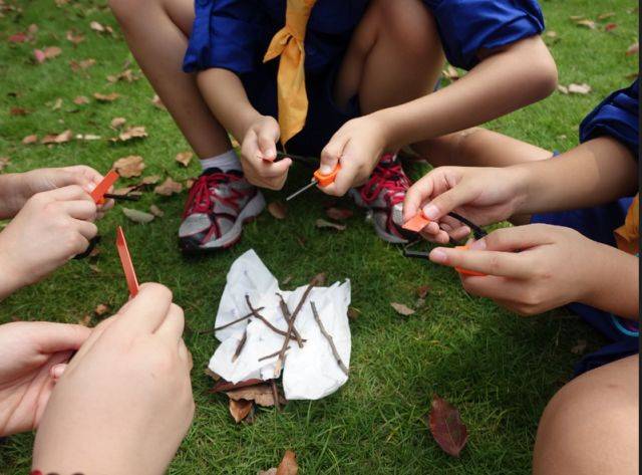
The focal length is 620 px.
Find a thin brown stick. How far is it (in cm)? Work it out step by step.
Position in the image: (290, 329)
Edge pixels: (274, 377), (313, 279)
Size in pixels = sqrt((313 - 274)**2 + (377 - 279)**2) = 105 px
True size ~ 11.8 cm
Distance from the camera = focal length * true size / size in pixels = 620 * 11.8 / 105 = 69.7 cm
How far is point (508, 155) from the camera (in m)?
0.849
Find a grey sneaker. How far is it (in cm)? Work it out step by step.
Position in the image: (385, 199)
Edge pixels: (381, 157), (390, 242)
Size in pixels = sqrt((390 - 381)**2 + (242 - 157)**2) = 85 px
True size ~ 12.4 cm
Distance from the camera = focal length * true size / size in pixels = 620 * 12.4 / 85 = 90.4 cm
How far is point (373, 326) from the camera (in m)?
0.772
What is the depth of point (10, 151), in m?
1.115
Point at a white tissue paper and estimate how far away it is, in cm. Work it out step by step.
Position in the image: (264, 341)
Edge pixels: (222, 296), (347, 377)
Size in pixels = sqrt((347 - 222)**2 + (377 - 296)**2) = 149 px
True size ~ 17.8 cm
Distance from the camera = focal length * true size / size in pixels = 620 * 17.8 / 149 = 74.1 cm
